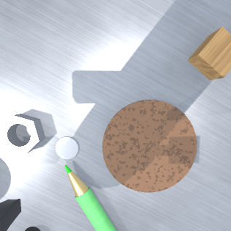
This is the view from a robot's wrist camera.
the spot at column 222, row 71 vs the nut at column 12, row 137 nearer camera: The spot at column 222, row 71.
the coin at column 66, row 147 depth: 213 millimeters.
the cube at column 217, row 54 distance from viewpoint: 177 millimeters.
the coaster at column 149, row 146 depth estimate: 210 millimeters.
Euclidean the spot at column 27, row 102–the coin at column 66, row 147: 56 millimeters.
